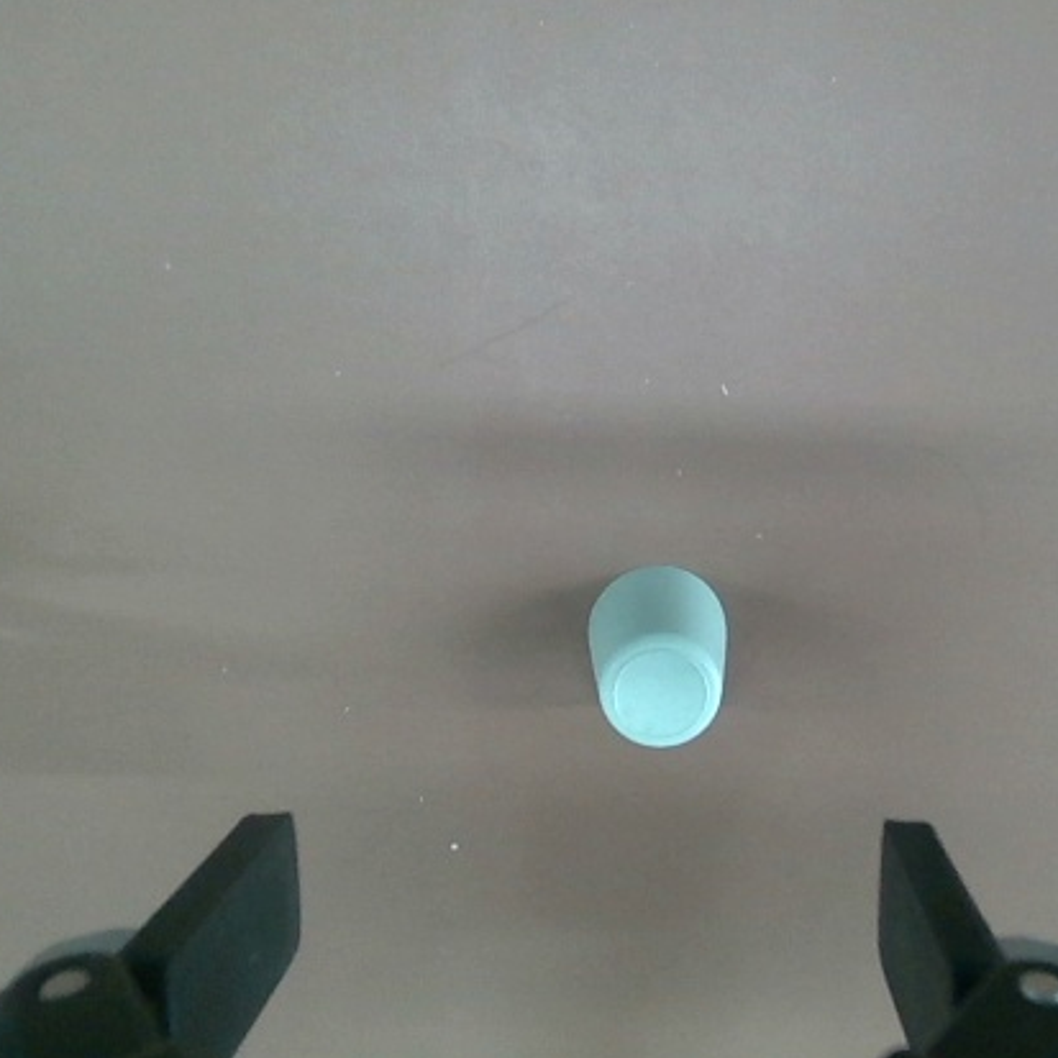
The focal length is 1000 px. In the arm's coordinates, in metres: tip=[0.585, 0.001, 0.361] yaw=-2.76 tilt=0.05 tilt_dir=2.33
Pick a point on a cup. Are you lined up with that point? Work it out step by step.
Cup: at (659, 657)
Spot straight below the gripper: (623, 484)
Gap right in the picture ≈ 0.016 m
Gap up in the picture ≈ -0.065 m
Picture right, in the arm's axes = (cos(yaw), sin(yaw)) = (cos(-2.76), sin(-2.76)) = (-0.928, -0.372)
Picture up, in the arm's axes = (-sin(yaw), cos(yaw)) = (0.372, -0.928)
Move = gap right × picture right + gap up × picture up = 0.016 × (-0.928, -0.372) + (-0.065) × (0.372, -0.928) = (-0.039, 0.054) m
Goal = tip + move = (0.585, 0.001) + (-0.039, 0.054) = (0.546, 0.055) m
Length of the move = √((-0.039)² + 0.054²) = 0.067 m
Lined up (within 0.02 m)? 0.067 ≥ 0.02, so no
